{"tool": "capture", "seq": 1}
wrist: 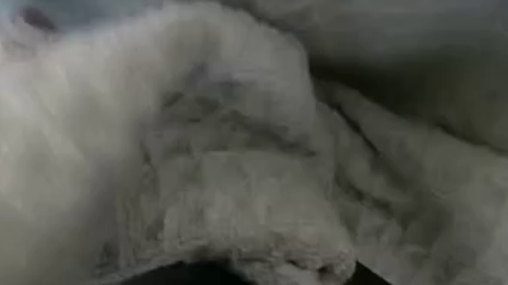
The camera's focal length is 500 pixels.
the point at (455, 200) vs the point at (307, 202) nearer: the point at (307, 202)
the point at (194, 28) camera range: 9 cm
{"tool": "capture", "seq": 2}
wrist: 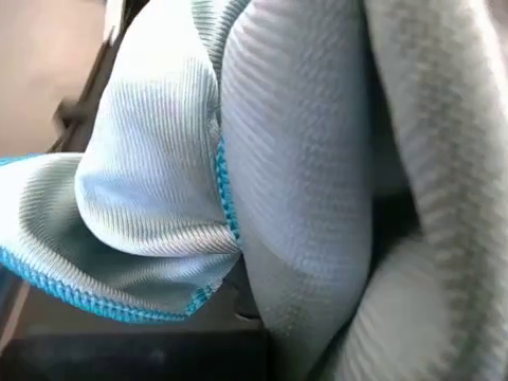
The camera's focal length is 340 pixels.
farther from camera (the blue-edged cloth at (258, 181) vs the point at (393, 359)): the blue-edged cloth at (258, 181)
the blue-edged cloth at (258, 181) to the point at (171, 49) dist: 5 cm
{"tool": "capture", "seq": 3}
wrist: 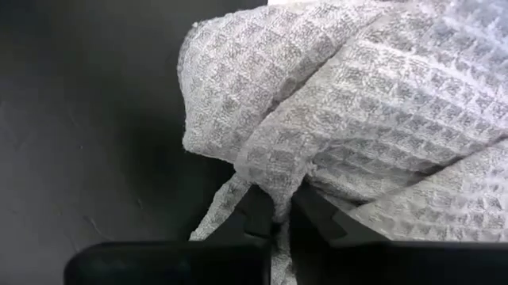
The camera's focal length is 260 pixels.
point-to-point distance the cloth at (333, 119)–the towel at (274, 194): 3 cm
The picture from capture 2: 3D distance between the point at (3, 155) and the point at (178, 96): 148 cm
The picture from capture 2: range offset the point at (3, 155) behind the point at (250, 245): 117 cm
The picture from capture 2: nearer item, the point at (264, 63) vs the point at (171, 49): the point at (264, 63)
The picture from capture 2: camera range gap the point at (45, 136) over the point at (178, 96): 124 cm
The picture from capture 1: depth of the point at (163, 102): 10 cm
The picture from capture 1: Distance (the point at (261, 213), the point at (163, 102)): 3 cm
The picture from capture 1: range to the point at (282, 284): 8 cm
